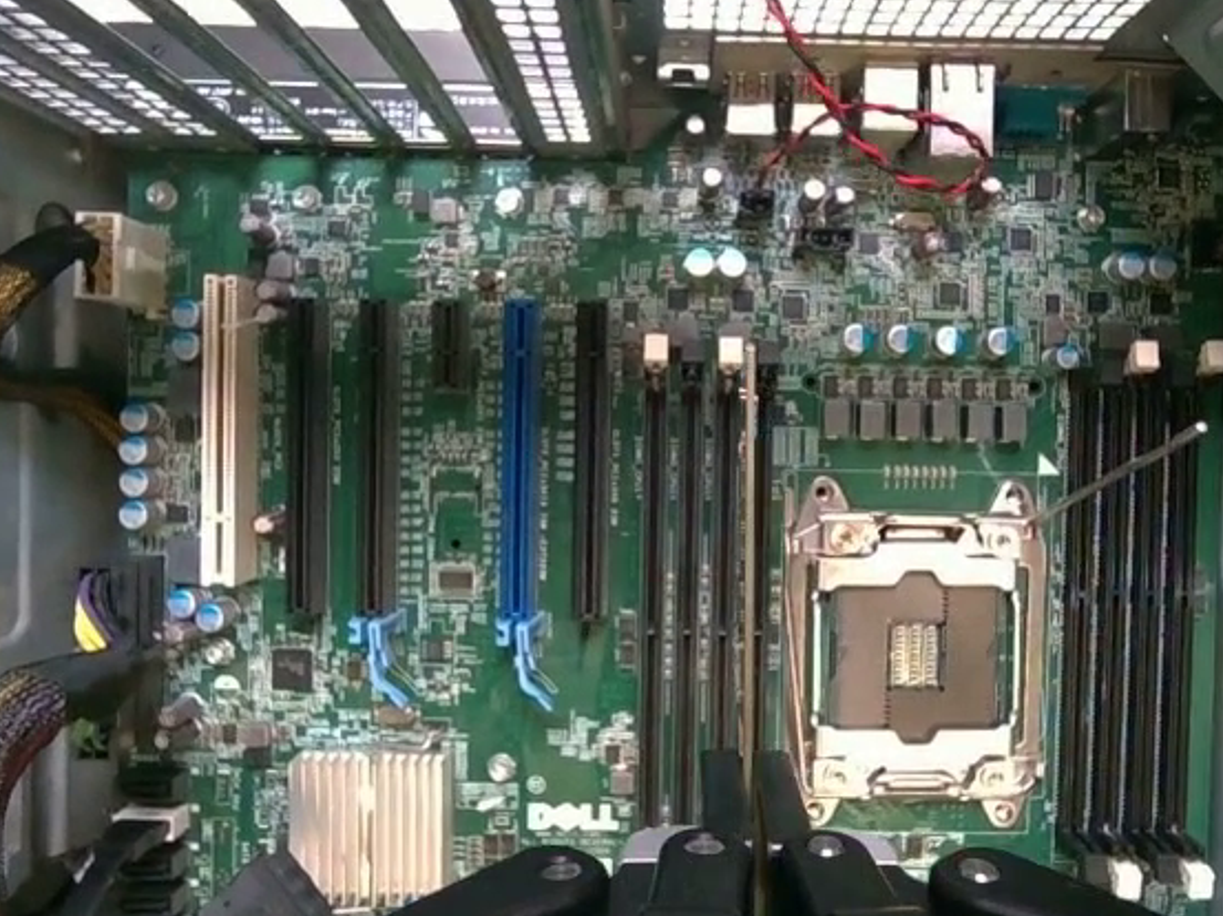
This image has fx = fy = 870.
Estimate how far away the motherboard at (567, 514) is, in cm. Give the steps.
Actual size ≈ 32.0 cm
Endpoints: (124, 510), (1217, 522)
Size in pixels = √((1217 − 124)² + (522 − 510)²) = 1093 px
Distance = focal length × actual size / size in pixels = 870 × 32.0 / 1093 = 25.5 cm
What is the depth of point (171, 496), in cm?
25.3
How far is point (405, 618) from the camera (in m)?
0.256
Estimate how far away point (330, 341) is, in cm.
25.4
